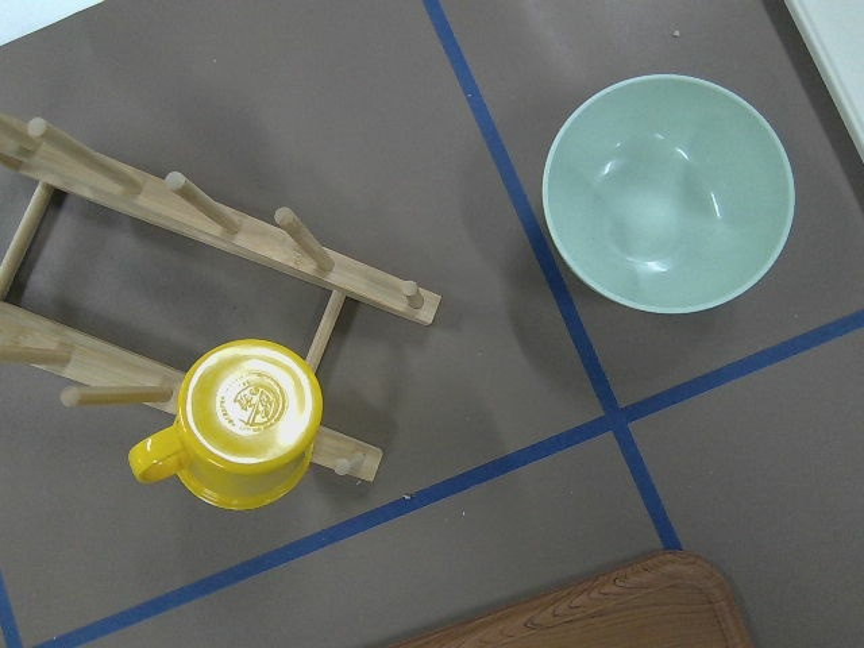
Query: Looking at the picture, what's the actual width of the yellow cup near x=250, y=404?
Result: 6.3 cm
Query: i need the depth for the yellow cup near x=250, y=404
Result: 29.3 cm
